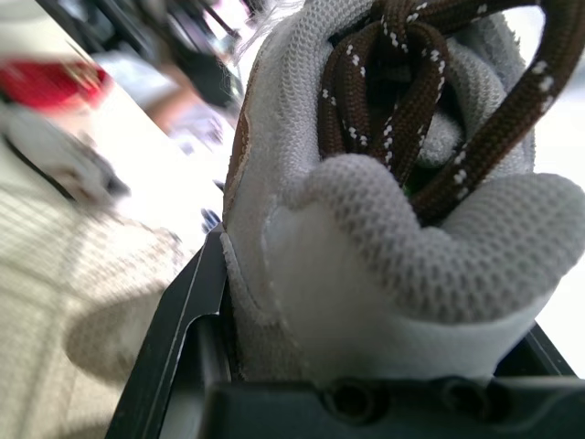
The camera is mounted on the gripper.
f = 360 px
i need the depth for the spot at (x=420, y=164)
around 0.066 m
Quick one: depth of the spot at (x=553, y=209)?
around 0.057 m
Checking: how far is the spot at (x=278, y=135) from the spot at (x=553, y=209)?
around 0.049 m
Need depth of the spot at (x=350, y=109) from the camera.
around 0.068 m
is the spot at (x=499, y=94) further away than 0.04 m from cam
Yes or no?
yes
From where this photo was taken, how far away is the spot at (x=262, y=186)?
around 0.069 m
